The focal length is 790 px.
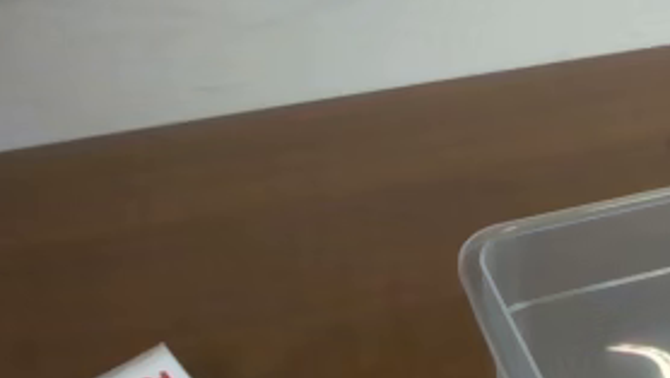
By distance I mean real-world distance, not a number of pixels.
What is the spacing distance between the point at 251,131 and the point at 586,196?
0.258m

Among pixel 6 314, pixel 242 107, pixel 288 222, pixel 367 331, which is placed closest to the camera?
pixel 367 331

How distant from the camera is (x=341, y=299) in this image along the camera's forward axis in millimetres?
403

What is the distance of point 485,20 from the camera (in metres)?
0.607

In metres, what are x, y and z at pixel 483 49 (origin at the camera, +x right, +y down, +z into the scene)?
(0.120, -0.112, 0.619)

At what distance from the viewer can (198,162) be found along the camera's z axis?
0.561 metres

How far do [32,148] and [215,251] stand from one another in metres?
0.239

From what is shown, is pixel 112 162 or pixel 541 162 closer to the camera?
pixel 541 162

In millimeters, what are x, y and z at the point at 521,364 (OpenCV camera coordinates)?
(51, 47, 207)

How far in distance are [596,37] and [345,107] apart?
214 millimetres

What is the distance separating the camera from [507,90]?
0.596 metres

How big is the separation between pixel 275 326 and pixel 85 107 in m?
0.301

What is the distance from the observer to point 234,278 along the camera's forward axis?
435 mm

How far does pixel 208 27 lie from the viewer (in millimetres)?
593

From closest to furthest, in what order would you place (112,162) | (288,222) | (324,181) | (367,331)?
1. (367,331)
2. (288,222)
3. (324,181)
4. (112,162)

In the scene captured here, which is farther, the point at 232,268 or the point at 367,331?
the point at 232,268

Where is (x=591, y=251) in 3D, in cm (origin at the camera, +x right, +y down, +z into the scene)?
(9.0, 2.2, 26.7)

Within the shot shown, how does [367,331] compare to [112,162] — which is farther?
[112,162]

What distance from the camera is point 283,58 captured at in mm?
609

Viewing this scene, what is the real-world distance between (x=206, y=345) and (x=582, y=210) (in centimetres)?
20.5

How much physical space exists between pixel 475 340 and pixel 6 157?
1.355 ft

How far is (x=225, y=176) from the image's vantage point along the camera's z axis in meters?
0.538

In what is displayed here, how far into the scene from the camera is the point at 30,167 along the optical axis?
1.943ft
